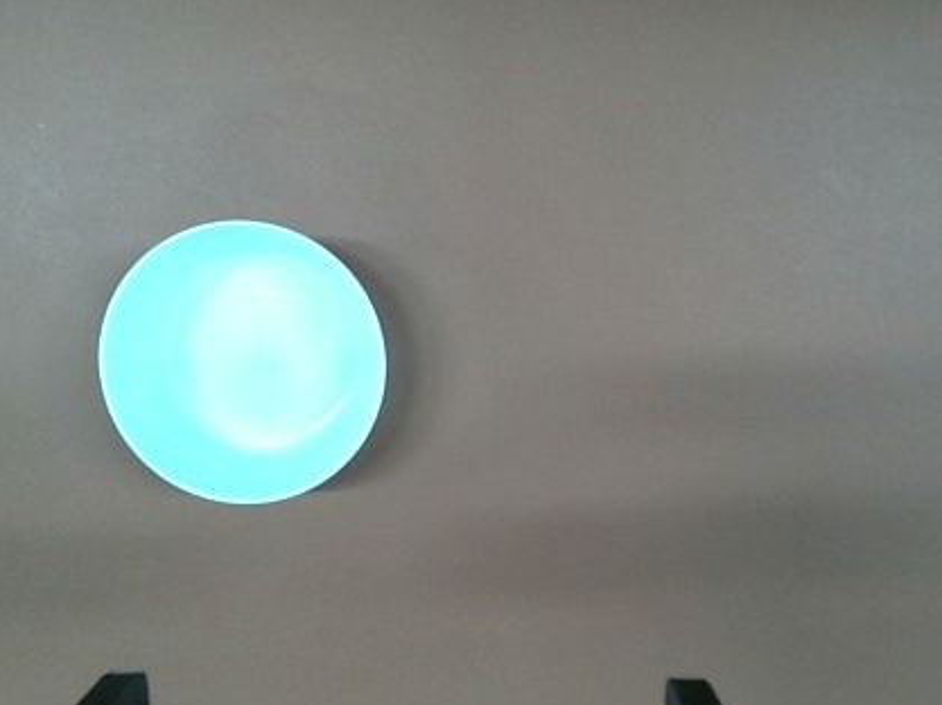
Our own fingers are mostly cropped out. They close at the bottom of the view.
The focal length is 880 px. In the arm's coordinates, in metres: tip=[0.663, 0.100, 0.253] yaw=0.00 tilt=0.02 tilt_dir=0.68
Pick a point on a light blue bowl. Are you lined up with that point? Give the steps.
Light blue bowl: pixel (245, 353)
Going straight down, the gripper lands at: (438, 450)
Gap right in the picture: about -0.088 m
Gap up in the picture: about 0.048 m
Picture right, in the arm's axes = (cos(yaw), sin(yaw)) = (cos(0.00), sin(0.00)) = (1.000, 0.000)
Picture up, in the arm's axes = (-sin(yaw), cos(yaw)) = (0.000, 1.000)
Move = gap right * picture right + gap up * picture up = -0.088 * (1.000, 0.000) + 0.048 * (0.000, 1.000) = (-0.088, 0.048) m
Goal = tip + move = (0.663, 0.100) + (-0.088, 0.048) = (0.575, 0.148) m
Length of the move = sqrt((-0.088)^2 + 0.048^2) = 0.100 m
Lined up (within 0.02 m)? 0.100 >= 0.02, so no
